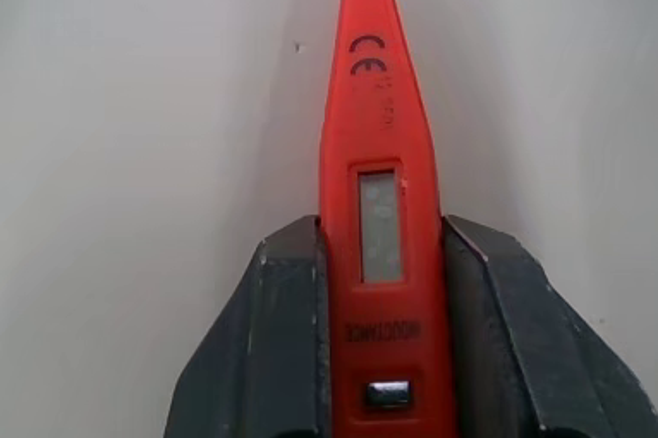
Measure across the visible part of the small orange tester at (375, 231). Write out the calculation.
Physical size ≈ 1.5 cm
Edges: (326, 235), (440, 227)
Size in the image = √((440 − 326)² + (235 − 227)²) = 114 px
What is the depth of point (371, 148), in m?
0.091
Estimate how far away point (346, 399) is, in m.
0.081
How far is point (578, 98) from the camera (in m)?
0.109
